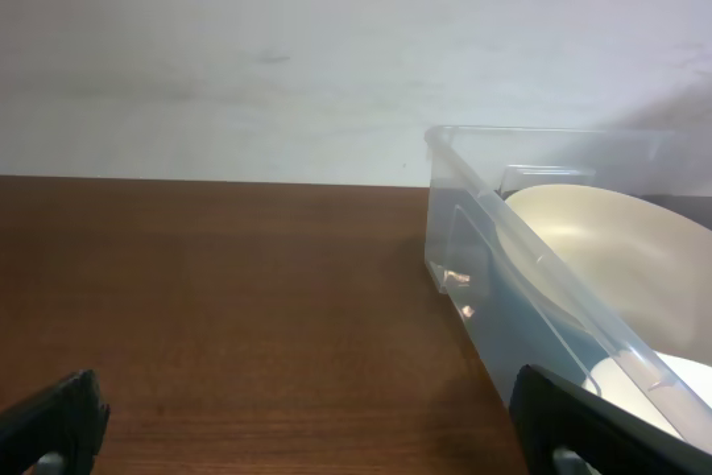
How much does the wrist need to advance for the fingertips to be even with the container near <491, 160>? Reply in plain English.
The forward distance from the fingertips along the approach axis to the container near <491, 160> is 0.346m.
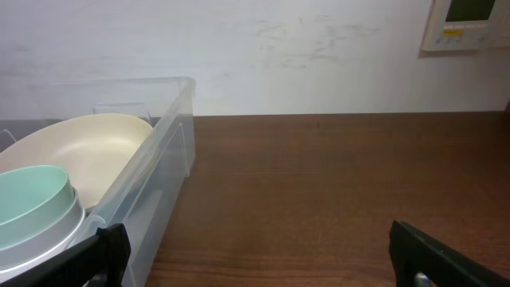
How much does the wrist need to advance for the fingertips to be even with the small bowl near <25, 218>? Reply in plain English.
The forward distance from the fingertips along the approach axis to the small bowl near <25, 218> is 0.056m.
